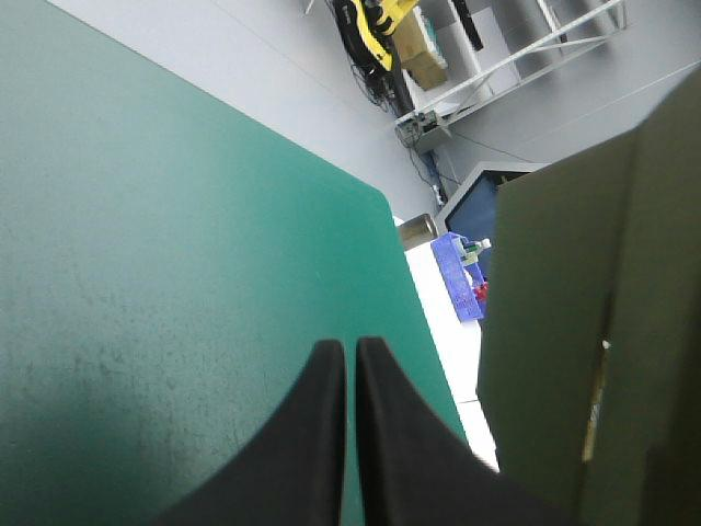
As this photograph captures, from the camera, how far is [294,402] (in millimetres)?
89

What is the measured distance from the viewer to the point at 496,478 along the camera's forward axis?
6.7cm

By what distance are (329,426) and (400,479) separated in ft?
0.059

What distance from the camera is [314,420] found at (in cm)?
8.3

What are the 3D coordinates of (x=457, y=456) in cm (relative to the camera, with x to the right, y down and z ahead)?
(1.5, 3.0, 7.3)

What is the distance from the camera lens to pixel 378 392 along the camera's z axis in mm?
91

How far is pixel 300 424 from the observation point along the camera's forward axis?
0.082 metres

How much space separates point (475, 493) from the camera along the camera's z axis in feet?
0.209

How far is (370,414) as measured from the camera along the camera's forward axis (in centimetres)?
8.8

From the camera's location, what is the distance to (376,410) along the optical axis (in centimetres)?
8.7

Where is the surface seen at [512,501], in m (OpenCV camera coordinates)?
(0.019, 0.030, 0.062)
